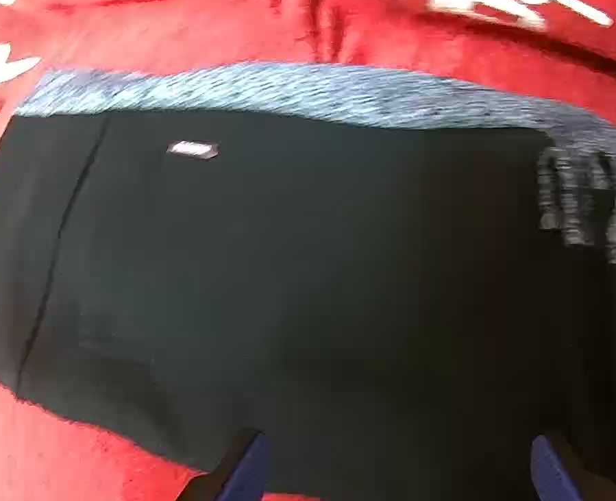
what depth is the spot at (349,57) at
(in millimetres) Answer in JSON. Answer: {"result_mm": 261}
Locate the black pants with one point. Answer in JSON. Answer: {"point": [329, 294]}
